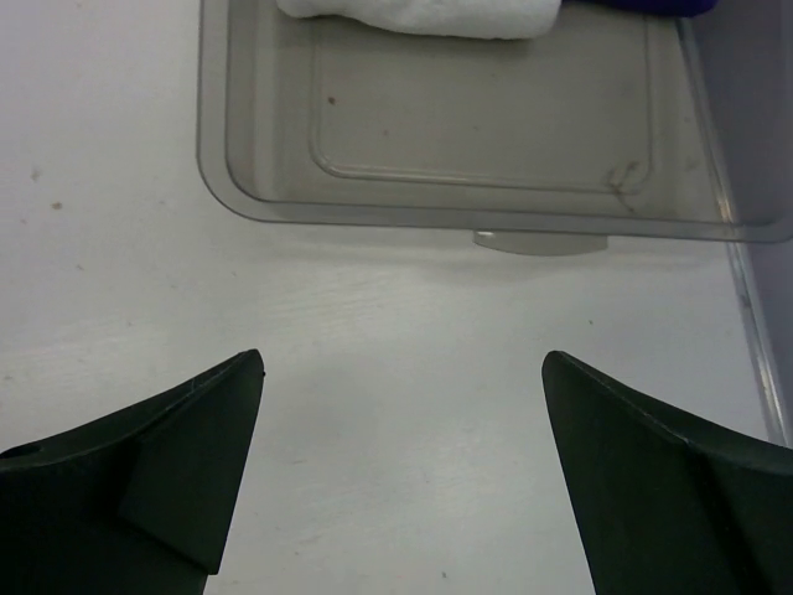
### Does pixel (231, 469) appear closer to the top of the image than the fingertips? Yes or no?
No.

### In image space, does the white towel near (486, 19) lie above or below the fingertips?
In the image, the white towel near (486, 19) is above the fingertips.

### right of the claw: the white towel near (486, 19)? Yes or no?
yes

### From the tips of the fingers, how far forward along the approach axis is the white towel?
319 mm along the approach axis.

